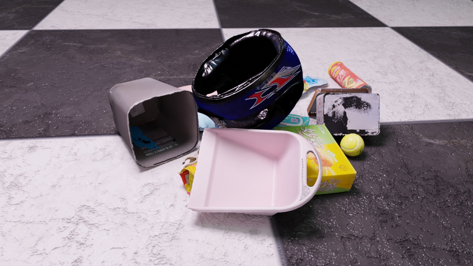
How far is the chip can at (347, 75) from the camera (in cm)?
132.0
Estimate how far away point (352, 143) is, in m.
0.947
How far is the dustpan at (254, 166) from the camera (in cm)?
77.6
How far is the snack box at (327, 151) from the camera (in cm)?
91.1
